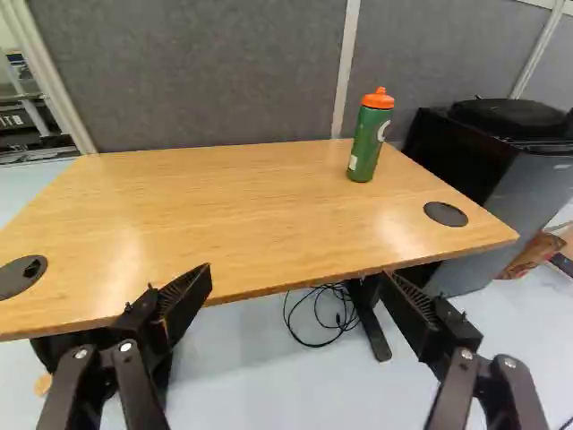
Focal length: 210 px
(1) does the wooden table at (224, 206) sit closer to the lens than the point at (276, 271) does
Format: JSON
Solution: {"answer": false}
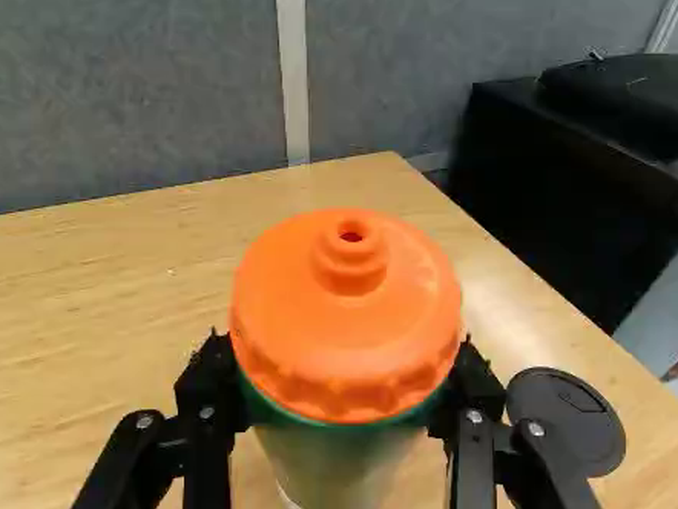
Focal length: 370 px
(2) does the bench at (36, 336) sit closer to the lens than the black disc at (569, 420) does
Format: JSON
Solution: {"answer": false}
